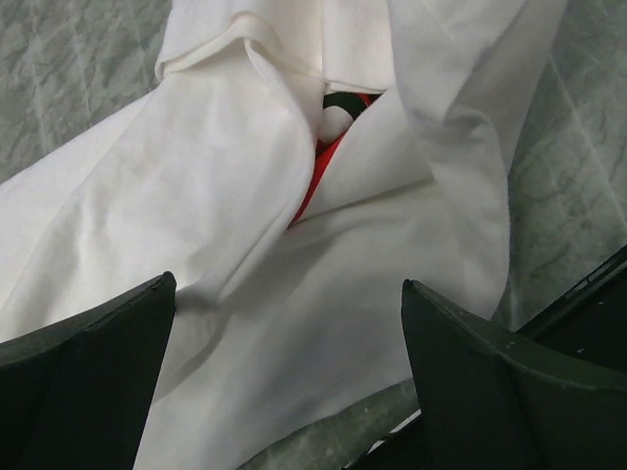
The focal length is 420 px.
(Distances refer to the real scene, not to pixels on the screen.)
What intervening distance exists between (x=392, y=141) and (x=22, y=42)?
8.54 inches

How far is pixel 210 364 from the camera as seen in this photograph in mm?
177

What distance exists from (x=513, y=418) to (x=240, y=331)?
0.409 feet

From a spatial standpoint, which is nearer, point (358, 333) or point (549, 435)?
point (549, 435)

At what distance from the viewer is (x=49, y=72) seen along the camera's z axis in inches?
8.51

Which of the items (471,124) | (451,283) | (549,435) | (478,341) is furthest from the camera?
(451,283)

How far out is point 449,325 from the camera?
0.10 meters

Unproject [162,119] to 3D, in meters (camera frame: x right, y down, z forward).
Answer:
(-0.067, -0.051, 0.182)

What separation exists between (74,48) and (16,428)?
21.2 cm

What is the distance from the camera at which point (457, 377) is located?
0.10 m

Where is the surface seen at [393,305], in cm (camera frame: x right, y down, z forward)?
(3.2, 2.8, 16.5)

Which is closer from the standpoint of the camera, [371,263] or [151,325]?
[151,325]

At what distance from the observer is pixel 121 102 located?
20.4cm

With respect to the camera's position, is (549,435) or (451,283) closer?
(549,435)

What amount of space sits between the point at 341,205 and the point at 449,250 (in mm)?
46

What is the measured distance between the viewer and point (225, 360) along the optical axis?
17.6 centimetres

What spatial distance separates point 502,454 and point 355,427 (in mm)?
96

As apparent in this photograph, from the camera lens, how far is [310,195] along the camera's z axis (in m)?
0.15

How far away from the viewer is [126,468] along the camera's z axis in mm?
109

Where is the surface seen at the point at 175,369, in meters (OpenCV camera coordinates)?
(-0.060, 0.058, 0.176)

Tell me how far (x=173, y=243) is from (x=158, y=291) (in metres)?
0.04

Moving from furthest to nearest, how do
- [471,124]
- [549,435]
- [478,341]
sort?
[471,124] → [478,341] → [549,435]

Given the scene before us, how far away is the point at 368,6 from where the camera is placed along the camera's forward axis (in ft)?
0.49
